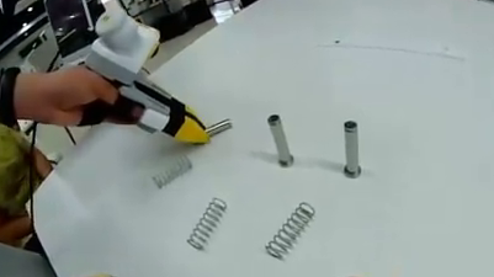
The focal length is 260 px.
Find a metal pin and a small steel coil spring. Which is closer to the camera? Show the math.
Metal pin: pixel (283, 154), depth ≈ 26.1 cm
Small steel coil spring: pixel (182, 164), depth ≈ 33.2 cm
Compare the depths: 26.1 < 33.2
Answer: metal pin
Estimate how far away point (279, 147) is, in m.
0.256
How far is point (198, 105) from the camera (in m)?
0.437
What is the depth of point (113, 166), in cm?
40.8
